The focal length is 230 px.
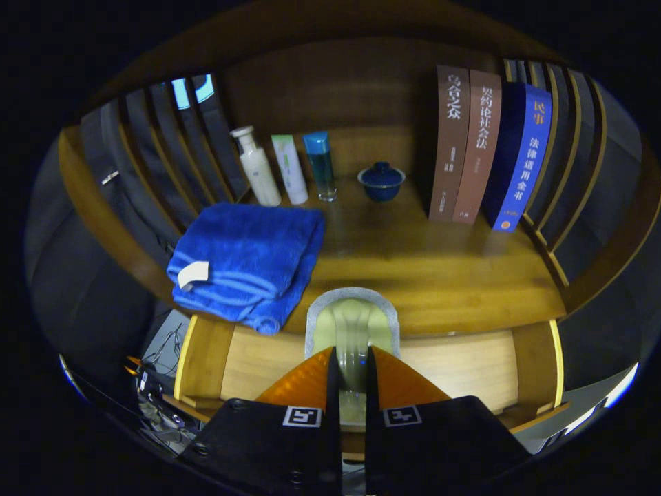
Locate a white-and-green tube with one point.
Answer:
(289, 169)

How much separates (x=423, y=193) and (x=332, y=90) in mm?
269

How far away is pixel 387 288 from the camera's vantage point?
0.816ft

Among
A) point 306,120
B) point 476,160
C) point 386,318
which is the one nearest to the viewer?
point 386,318

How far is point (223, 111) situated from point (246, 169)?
0.544ft

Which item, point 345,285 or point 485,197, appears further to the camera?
point 485,197

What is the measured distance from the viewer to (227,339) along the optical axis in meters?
0.326

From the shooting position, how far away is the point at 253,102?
1.054 ft

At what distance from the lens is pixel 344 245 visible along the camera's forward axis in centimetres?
31.0

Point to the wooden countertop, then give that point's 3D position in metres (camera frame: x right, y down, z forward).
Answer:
(452, 275), at (0.147, 0.038, 0.243)

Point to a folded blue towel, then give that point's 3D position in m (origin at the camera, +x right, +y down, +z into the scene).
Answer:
[249,265], at (-0.087, 0.021, 0.231)

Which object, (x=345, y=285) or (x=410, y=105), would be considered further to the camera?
(x=410, y=105)

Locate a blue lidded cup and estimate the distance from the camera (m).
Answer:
[381,181], 0.331 m

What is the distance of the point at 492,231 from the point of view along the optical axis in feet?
0.916

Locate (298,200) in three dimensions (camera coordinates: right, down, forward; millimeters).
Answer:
(-59, -98, 400)

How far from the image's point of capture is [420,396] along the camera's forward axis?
6.8 centimetres

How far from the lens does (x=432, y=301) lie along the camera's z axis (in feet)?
0.739

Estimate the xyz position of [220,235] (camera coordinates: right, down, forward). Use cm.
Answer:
(-14.3, -1.9, 26.8)

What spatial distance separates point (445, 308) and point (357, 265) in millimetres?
123

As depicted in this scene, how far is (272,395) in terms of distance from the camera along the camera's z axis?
0.244 ft

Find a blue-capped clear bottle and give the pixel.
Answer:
[320,165]

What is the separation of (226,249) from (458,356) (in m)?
0.363

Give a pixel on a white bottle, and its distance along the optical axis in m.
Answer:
(256, 169), 0.339 m
